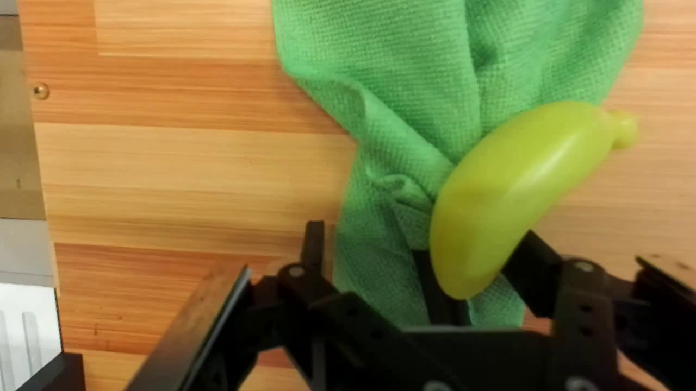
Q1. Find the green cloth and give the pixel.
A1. column 392, row 65

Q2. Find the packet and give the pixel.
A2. I don't see the packet anywhere in the frame.

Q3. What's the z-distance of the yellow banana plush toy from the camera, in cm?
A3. about 13.1 centimeters

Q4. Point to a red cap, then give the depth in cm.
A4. I can't spot any red cap.

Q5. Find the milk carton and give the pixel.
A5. The camera can't see the milk carton from here.

